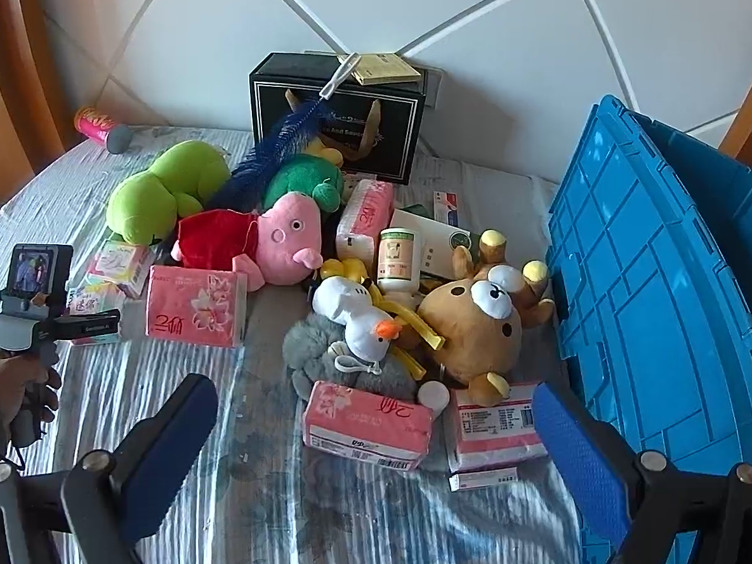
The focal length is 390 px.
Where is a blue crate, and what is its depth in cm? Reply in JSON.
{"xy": [659, 341], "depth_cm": 24.7}
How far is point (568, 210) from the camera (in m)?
0.438
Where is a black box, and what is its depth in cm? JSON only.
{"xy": [303, 74], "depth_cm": 55.1}
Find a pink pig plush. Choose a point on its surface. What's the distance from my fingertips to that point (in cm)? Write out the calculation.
Where the fingertips would meet: pixel (374, 375), depth ≈ 12.9 cm
Pink pig plush: pixel (275, 246), depth ≈ 47.1 cm
Forward = object depth − fingertip depth = 47.1 − 12.9 = 34.2 cm
Right of the fingertips ≈ -11.9 cm
Down from the fingertips ≈ -6.3 cm
Total distance = √(forward² + right² + down²) = √(34.2² + (-11.9)² + (-6.3)²) = 36.8 cm
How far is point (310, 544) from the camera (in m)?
0.327
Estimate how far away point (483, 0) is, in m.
0.511
